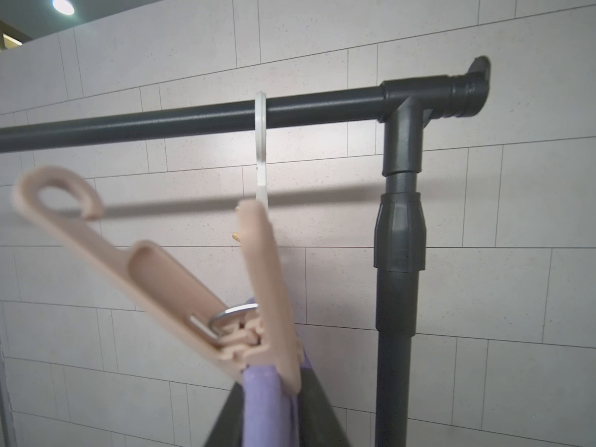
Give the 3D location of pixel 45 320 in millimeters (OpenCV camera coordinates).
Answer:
(-555, 197, 484)

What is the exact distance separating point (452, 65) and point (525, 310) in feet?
1.001

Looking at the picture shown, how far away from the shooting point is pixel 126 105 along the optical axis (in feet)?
1.325

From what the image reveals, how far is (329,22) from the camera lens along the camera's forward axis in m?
0.351

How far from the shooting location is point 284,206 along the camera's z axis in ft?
1.253

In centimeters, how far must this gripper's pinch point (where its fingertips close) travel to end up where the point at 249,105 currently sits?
15.7

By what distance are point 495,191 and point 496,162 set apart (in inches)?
1.32

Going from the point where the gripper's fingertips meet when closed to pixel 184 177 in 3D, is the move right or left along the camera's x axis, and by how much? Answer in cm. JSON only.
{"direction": "left", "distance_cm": 18.1}

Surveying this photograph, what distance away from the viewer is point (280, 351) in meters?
0.066

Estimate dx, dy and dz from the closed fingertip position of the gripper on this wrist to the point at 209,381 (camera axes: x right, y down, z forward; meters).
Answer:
(-0.156, 0.217, 0.341)

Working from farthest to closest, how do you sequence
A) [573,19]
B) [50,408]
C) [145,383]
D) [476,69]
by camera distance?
[50,408]
[145,383]
[573,19]
[476,69]

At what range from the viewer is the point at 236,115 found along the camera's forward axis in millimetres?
174

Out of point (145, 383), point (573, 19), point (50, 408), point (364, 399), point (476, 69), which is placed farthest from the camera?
point (50, 408)

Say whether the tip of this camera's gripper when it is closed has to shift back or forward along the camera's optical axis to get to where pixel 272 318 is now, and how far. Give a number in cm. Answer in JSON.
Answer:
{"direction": "back", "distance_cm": 3.0}

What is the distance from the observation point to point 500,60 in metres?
0.331

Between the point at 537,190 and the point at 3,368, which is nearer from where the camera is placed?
the point at 537,190

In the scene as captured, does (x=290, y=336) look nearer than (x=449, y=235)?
Yes

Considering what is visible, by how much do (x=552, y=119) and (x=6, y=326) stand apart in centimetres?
104.3

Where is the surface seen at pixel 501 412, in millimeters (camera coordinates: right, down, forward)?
(281, 246, 365)

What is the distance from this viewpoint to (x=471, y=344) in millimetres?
363

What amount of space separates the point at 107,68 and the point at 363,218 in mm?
477

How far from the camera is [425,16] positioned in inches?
13.25

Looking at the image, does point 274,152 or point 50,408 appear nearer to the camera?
point 274,152

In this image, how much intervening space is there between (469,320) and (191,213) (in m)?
0.438

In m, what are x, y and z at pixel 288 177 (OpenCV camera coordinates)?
(-0.018, -0.062, 0.377)

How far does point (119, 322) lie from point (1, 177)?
391mm

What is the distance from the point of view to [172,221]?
16.29 inches
